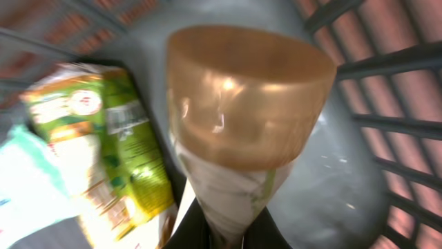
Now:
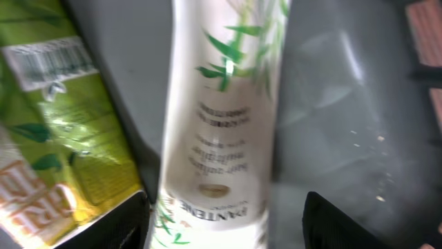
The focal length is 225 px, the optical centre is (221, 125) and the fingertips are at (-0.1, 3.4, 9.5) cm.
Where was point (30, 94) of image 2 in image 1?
[112, 136]
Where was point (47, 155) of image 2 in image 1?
[117, 177]
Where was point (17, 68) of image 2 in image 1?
[109, 121]
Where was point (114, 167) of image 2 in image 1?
[159, 185]
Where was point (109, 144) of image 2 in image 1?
[155, 169]
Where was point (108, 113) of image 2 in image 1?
[155, 147]
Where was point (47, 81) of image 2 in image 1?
[122, 128]
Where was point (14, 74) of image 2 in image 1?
[106, 124]
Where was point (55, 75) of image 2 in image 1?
[127, 123]
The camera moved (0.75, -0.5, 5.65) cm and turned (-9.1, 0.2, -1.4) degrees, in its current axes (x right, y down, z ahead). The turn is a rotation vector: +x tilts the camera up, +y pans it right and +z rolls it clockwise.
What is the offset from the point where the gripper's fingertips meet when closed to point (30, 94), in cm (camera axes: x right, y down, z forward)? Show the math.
Match in image 1: (112, 136)
Lens distortion: small
With the camera's turn undone = (112, 136) rotated by (9.1, -0.2, 1.4) degrees = (111, 97)
Shift in x = 111 - 30 = 81 px
Pixels from centre = 111 - 221 = -110 px
Depth = (focal length * move right - pixels from centre * move ahead) / shift = (225 * 0.75 - (-110) * 5.65) / 81 = (168.75 - (-621.5)) / 81 = 790.25 / 81 = 9.8 cm
Right of the camera = (x - centre x) * depth / focal length = (30 - 221) * 9.8 / 225 = -8.3 cm
Down from the camera = (y - centre y) * depth / focal length = (94 - 125) * 9.8 / 225 = -1.4 cm
Offset = (right, down, depth) - fingertips = (-8.3, -1.4, 9.8) - (-0.1, 3.4, 9.5) = (-8.2, -4.8, 0.3) cm
Would the fingertips close on that exact spot? no
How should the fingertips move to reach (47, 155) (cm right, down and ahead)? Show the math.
Match in image 1: (117, 177)
Lens distortion: small
With the camera's turn undone = (117, 177) rotated by (9.1, -0.2, 1.4) degrees = (118, 138)
Shift in x = 118 - 47 = 71 px
Pixels from centre = 118 - 221 = -103 px
Depth = (focal length * move right - pixels from centre * move ahead) / shift = (225 * 0.75 - (-103) * 5.65) / 71 = (168.75 - (-581.95)) / 71 = 750.7 / 71 = 10.6 cm
Right of the camera = (x - centre x) * depth / focal length = (47 - 221) * 10.6 / 225 = -8.2 cm
Down from the camera = (y - centre y) * depth / focal length = (155 - 125) * 10.6 / 225 = 1.4 cm
Offset = (right, down, depth) - fingertips = (-8.2, 1.4, 10.6) - (-0.1, 3.4, 9.5) = (-8.1, -2.0, 1.1) cm
Would the fingertips close on that exact spot? no
